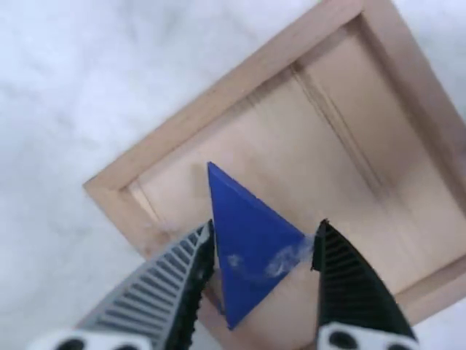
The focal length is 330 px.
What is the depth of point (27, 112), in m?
0.130
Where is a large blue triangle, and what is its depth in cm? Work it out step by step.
Pixel: (251, 232)
Edges: (217, 246), (303, 235)
Span in the image = sqrt((303 - 217)**2 + (246 - 235)**2) = 87 px
Real span ~ 3.2 cm
Distance = focal length * real span / span in the image = 330 * 3.2 / 87 = 12.1 cm
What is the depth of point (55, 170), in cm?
13.5
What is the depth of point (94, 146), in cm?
13.1
